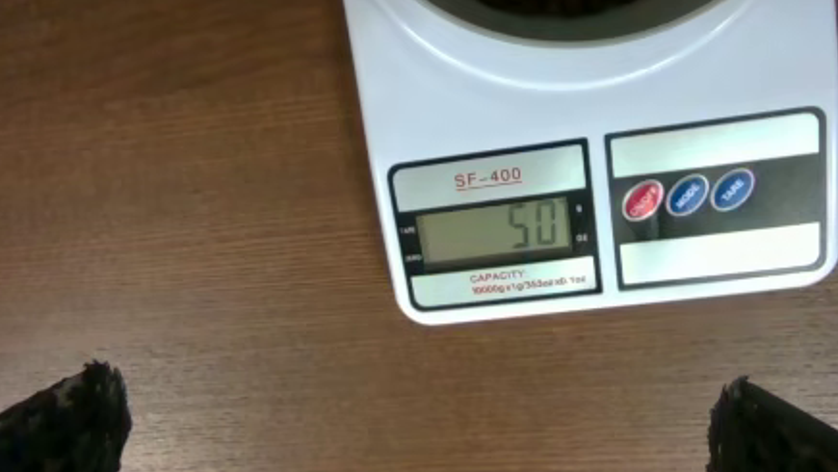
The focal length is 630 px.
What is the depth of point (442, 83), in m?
0.207
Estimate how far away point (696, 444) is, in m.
0.239
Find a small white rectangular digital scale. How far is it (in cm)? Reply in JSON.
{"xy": [598, 182], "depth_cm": 21.0}
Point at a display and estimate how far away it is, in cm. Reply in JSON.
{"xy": [513, 228], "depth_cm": 21.8}
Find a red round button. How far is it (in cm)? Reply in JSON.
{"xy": [642, 205], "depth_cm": 21.0}
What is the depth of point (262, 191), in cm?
24.8
